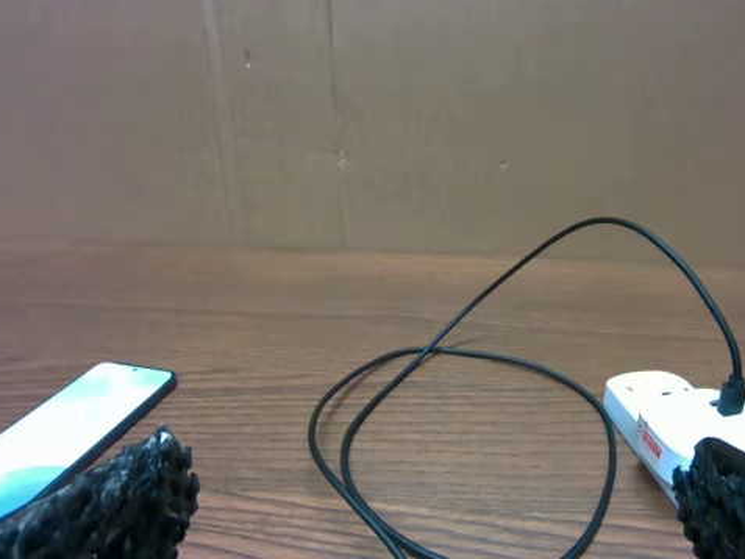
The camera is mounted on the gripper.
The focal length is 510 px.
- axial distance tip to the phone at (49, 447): 0.181m.
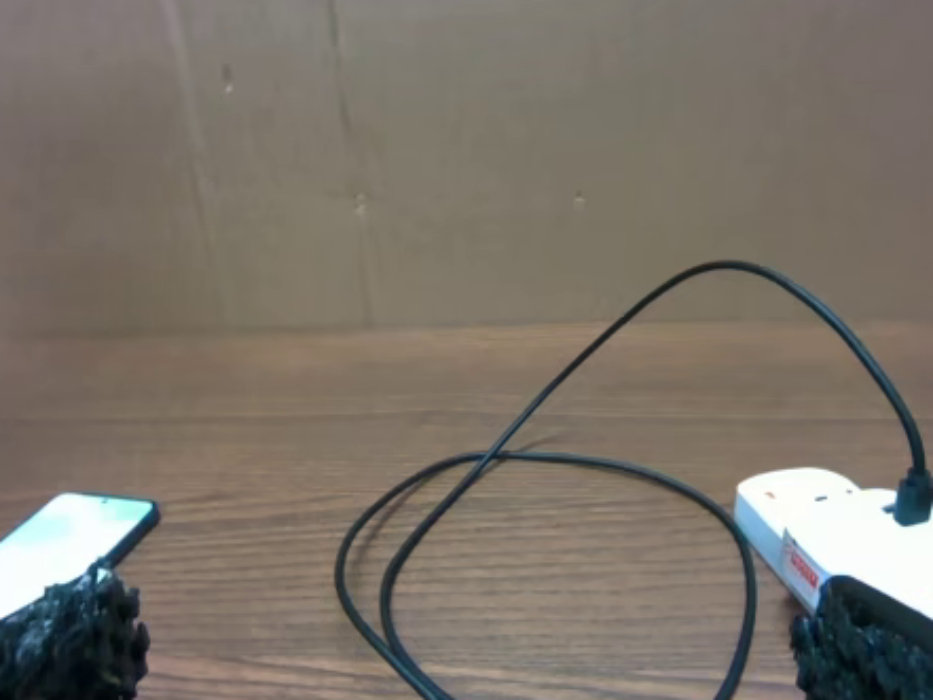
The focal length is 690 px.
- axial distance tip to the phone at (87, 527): 0.244m.
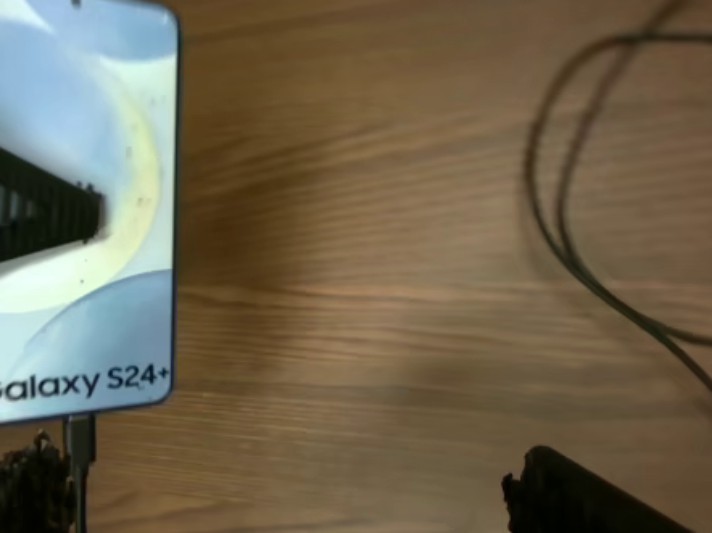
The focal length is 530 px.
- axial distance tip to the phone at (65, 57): 0.117m.
